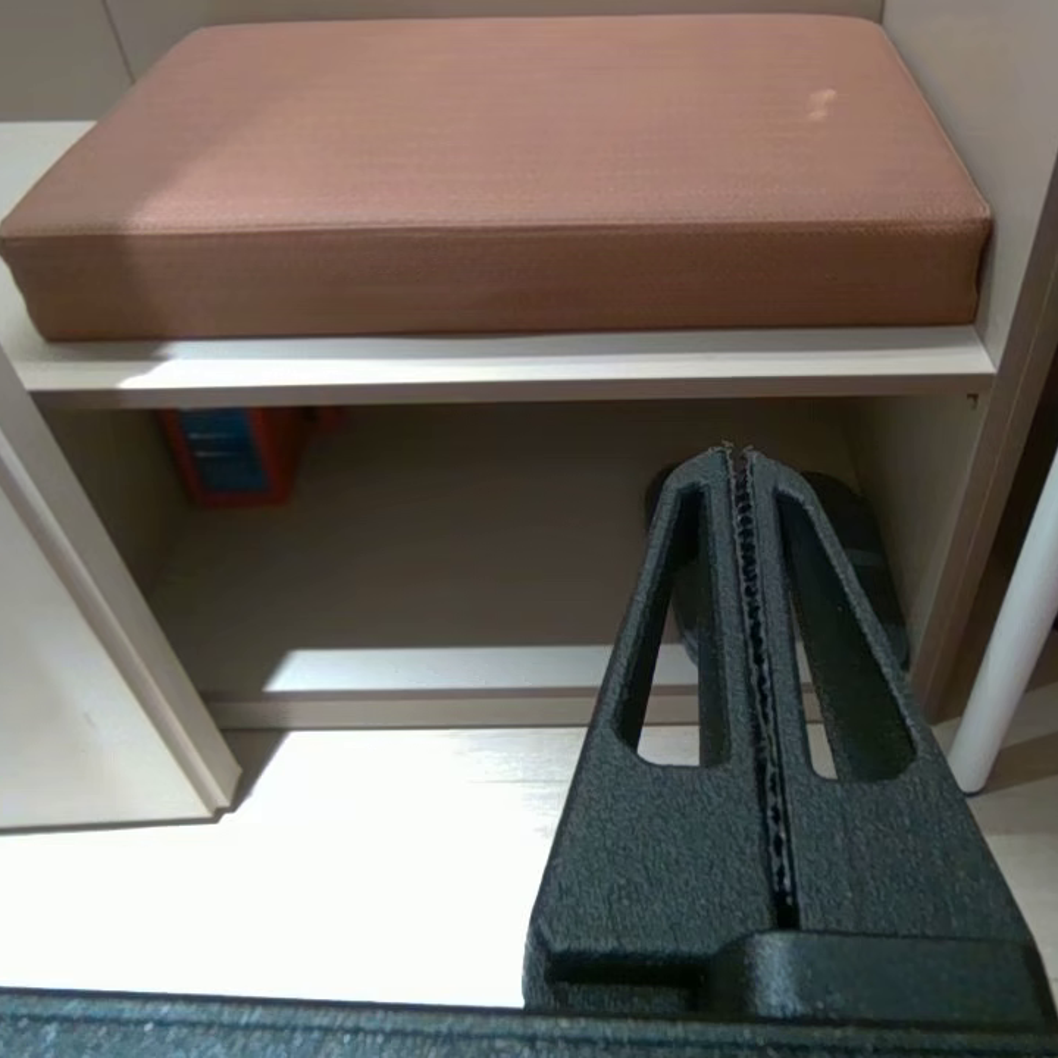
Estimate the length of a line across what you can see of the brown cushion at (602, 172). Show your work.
Real size: about 66.4 cm
Edge pixels: (37, 183), (961, 166)
Apparent size = sqrt((961 - 37)^2 + (183 - 166)^2) = 924 px
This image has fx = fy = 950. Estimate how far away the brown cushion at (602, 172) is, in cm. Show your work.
Depth = focal length * real size / apparent size = 950 * 66.4 / 924 = 68.3 cm
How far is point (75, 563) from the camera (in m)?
0.652
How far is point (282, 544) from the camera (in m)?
1.029
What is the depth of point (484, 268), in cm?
65.2
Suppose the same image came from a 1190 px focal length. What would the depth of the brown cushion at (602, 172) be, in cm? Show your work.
Depth = focal length * real size / apparent size = 1190 * 66.4 / 924 = 85.5 cm
